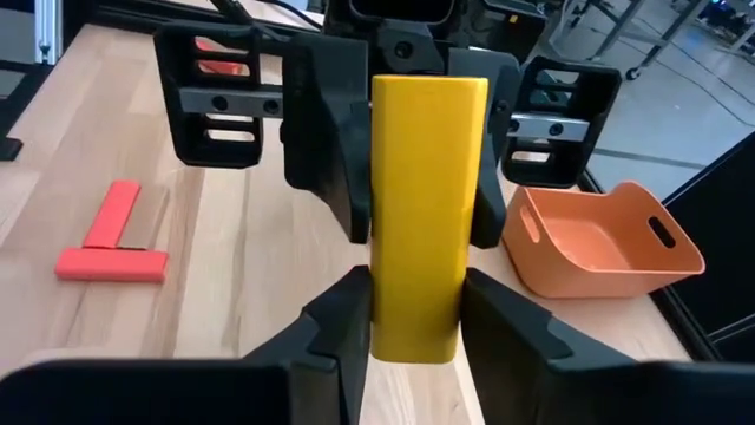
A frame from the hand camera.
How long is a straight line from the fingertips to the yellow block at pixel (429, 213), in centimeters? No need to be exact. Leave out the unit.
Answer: 3
